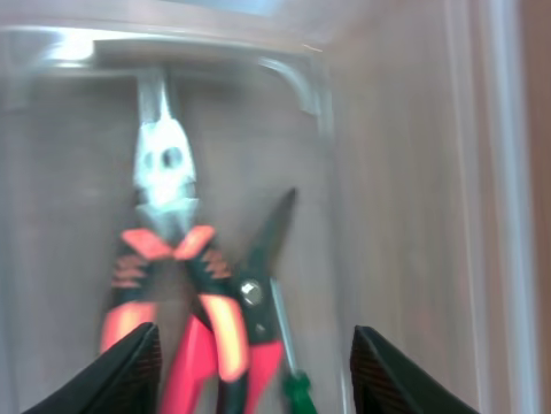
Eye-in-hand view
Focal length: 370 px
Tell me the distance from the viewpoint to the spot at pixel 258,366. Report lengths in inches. 7.0 inches.
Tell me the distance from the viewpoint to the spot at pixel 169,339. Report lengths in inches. 6.8 inches.
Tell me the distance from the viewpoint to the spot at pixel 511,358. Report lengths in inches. 11.0 inches.
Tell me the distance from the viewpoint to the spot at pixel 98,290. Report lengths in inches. 6.4 inches.
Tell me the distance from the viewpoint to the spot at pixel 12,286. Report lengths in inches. 5.9 inches.
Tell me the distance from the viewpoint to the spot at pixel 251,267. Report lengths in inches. 7.6 inches.
